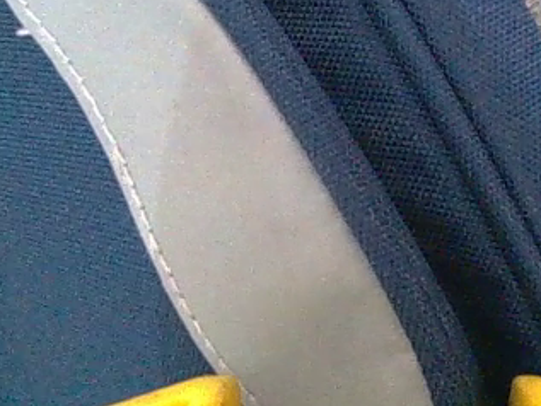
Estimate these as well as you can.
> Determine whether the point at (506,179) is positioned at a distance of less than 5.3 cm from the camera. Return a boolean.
False
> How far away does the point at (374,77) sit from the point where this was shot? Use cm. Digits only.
10.4
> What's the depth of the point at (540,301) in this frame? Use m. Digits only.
0.095
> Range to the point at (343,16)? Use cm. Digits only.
10.5
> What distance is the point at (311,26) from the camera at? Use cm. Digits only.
10.8
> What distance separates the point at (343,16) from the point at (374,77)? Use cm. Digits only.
1.1
